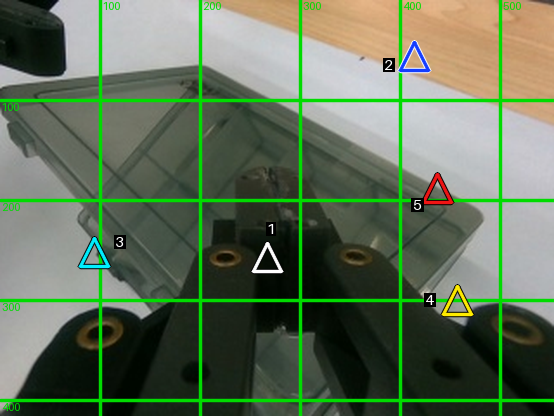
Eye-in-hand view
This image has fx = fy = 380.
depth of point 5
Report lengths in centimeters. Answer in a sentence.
The camera sees point 5 at a depth of 21.0 cm.
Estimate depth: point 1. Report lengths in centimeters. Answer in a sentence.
Measured from the camera, point 1 is 8.6 cm away.
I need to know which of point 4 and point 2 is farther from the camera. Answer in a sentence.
Checking point 4 against point 2, the farther from the camera turns out to be point 2.
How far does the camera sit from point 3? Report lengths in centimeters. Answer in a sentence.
Measured from the camera, point 3 is 28.2 cm away.
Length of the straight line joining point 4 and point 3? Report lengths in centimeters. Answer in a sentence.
The estimated distance from point 3 to point 4 is 24.9 cm.
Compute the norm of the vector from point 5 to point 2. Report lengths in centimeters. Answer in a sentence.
The direct distance between point 5 and point 2 works out to 13.7 cm.
